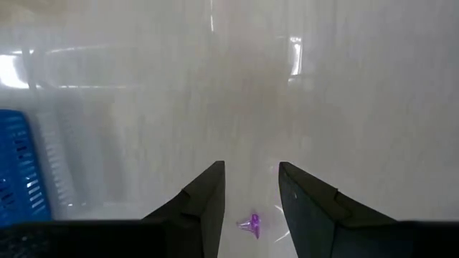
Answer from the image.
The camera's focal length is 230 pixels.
jaw tips to the blue basket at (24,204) forward along the gripper's axis (centimeters) ... 9
left-right and up-down from the gripper's centerline to the blue basket (centimeters; use signs: + is left and down) ... +21, +9
